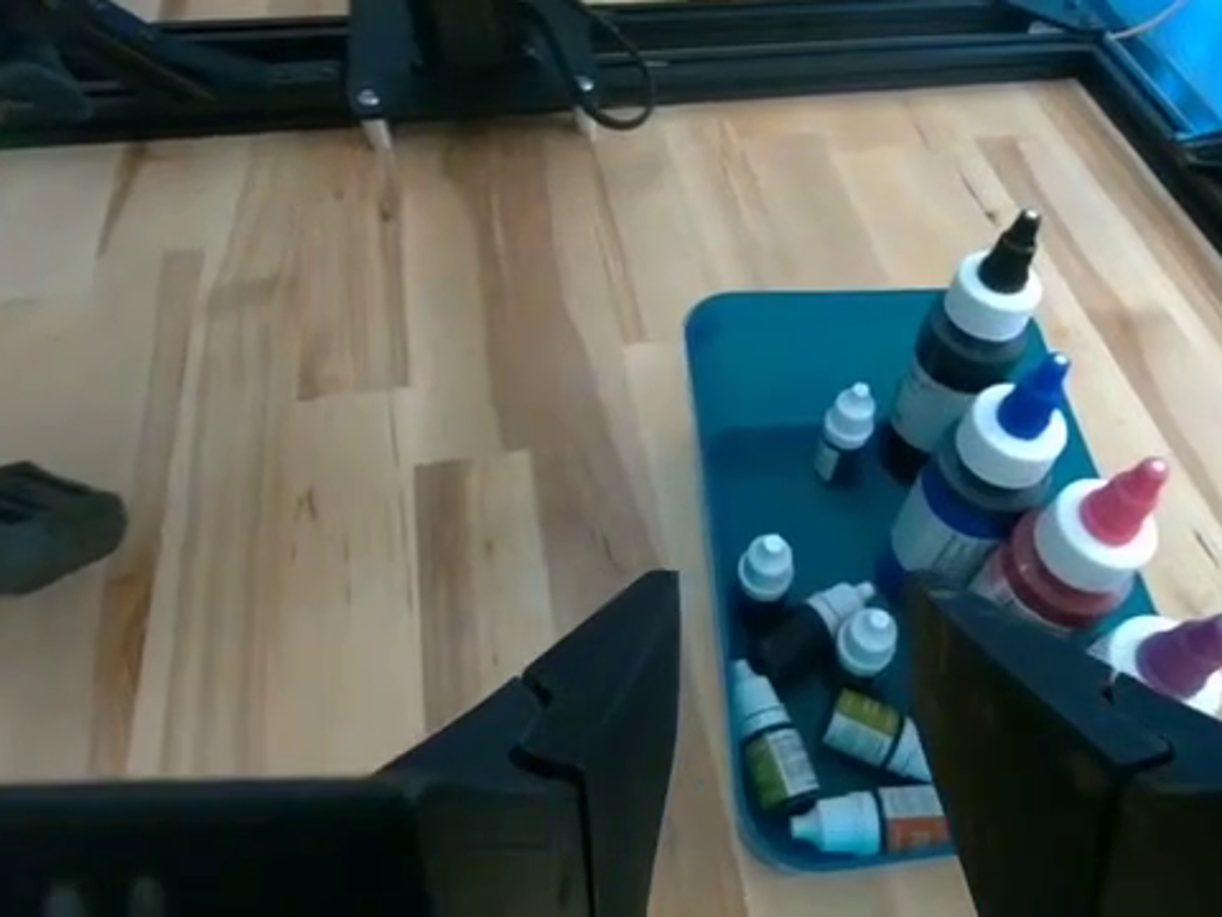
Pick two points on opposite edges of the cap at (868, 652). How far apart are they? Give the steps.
True size ≈ 2.0 cm
Edge pixels: (868, 610), (868, 676)
Size in pixels = 676 − 610 = 66 px
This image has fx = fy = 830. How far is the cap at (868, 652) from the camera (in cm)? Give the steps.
Distance = focal length × true size / size in pixels = 830 × 2.0 / 66 = 25.2 cm
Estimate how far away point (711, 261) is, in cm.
39.1
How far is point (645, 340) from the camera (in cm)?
36.0
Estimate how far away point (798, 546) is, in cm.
31.0
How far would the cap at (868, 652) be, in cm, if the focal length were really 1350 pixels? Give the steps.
Distance = focal length × true size / size in pixels = 1350 × 2.0 / 66 = 40.9 cm
